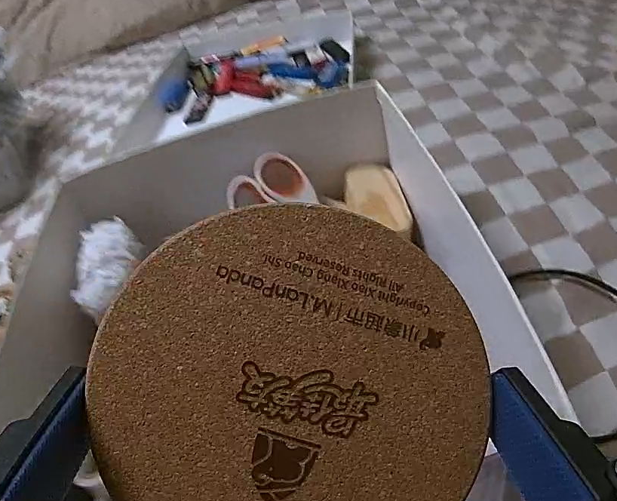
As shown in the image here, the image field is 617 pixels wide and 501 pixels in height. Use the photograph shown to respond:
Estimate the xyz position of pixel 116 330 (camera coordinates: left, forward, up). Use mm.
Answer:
(43, 98, -18)

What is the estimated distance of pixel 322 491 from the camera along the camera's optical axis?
91 mm

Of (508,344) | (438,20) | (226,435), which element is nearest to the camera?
(226,435)

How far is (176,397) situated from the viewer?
0.09 meters

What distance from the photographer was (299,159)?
35.1 cm

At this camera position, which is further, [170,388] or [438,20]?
[438,20]

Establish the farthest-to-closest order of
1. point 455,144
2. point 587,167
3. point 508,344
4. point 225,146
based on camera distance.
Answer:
point 455,144, point 587,167, point 225,146, point 508,344

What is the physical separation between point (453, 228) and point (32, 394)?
25.7 centimetres

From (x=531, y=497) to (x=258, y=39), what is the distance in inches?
27.02

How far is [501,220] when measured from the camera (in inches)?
13.75

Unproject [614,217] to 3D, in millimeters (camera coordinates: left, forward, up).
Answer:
(-250, 321, 25)

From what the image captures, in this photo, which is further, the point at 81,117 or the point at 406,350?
the point at 81,117

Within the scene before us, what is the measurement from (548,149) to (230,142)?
0.29 m

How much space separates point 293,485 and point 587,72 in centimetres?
56.8

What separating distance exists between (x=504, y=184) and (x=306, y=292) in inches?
12.80

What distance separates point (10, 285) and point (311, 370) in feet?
1.52

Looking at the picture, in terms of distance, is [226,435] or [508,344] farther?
[508,344]

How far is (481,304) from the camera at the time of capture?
216mm

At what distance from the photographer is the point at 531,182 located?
0.37m

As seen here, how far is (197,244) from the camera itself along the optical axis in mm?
106

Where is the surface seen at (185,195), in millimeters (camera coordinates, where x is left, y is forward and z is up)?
(97, 357, 44)

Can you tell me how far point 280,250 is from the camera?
107 mm

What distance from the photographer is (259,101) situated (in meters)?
0.56
